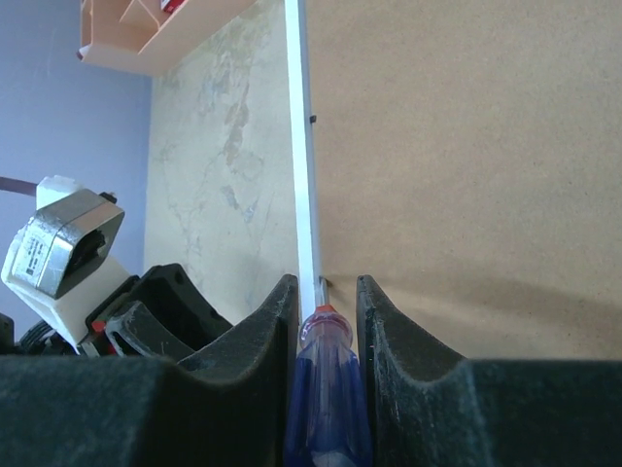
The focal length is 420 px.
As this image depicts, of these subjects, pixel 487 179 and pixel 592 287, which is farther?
pixel 487 179

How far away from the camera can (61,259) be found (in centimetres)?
20.1

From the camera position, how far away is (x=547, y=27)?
5.58 inches

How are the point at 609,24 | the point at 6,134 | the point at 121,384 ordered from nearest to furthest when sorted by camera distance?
the point at 121,384
the point at 609,24
the point at 6,134

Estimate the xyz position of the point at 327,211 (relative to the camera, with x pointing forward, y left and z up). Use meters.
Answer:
(0.246, -0.010, 0.013)

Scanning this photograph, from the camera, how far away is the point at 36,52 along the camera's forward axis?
21.52 inches

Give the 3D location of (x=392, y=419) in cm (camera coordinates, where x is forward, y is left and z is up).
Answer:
(6.4, -1.3, -2.9)

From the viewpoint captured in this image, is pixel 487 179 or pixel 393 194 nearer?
pixel 487 179

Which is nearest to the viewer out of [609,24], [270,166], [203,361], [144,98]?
[203,361]

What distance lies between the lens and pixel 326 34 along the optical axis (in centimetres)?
24.9

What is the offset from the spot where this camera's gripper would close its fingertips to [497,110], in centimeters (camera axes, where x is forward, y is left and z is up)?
(0.7, -6.4, 6.4)

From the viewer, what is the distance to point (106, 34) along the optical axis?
0.47 meters

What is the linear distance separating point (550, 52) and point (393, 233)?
3.82 inches

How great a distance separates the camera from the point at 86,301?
22.7cm

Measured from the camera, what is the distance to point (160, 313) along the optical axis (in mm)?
249

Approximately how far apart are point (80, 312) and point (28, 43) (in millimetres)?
482

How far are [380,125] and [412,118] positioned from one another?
0.071ft

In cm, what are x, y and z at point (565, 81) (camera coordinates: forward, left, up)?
(13.6, -8.5, 5.1)

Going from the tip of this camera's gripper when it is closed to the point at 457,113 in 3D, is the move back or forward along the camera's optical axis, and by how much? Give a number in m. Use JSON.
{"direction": "forward", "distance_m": 0.023}

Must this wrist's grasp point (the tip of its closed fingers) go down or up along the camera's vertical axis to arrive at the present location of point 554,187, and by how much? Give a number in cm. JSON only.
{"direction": "up", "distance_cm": 3.4}

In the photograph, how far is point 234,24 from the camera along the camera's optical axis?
0.37 metres

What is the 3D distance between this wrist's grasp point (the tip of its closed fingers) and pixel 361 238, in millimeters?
75

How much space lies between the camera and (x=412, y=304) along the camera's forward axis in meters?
0.19

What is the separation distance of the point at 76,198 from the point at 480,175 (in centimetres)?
19.1

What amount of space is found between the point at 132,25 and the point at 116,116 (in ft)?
0.54

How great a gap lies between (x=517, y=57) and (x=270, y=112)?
0.663 ft

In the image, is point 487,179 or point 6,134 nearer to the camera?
point 487,179
